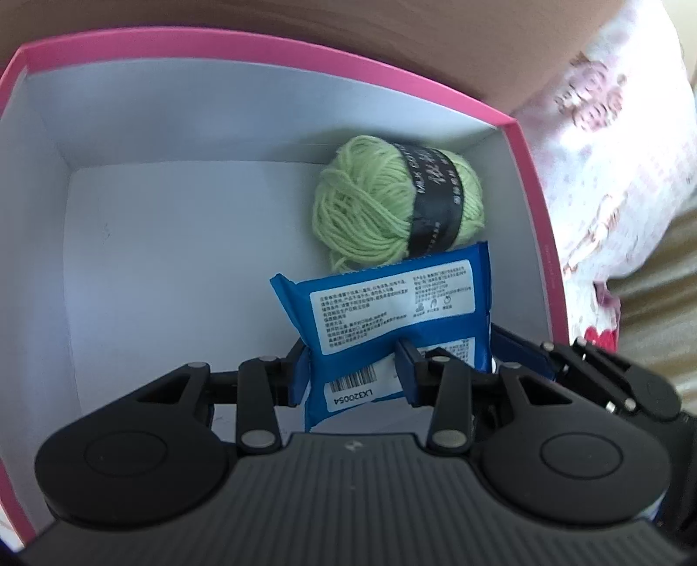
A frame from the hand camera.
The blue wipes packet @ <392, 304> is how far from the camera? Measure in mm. 147
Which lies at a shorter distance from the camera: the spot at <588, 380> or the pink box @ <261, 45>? pink box @ <261, 45>
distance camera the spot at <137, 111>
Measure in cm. 12
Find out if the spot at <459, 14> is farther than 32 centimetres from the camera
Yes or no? No
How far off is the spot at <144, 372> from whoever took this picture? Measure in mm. 146
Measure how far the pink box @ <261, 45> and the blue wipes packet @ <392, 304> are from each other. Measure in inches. 5
